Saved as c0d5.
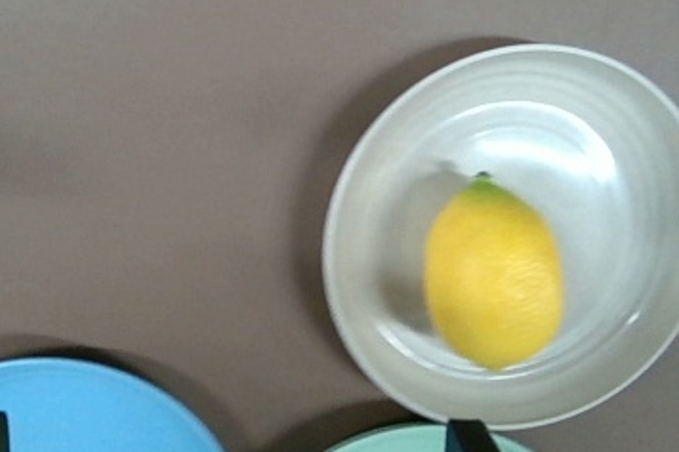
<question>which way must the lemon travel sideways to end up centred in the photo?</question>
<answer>left</answer>
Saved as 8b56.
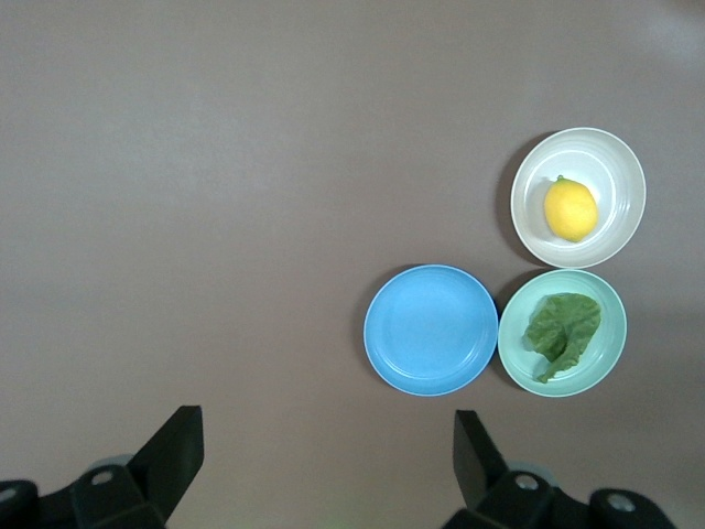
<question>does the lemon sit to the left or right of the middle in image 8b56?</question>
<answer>right</answer>
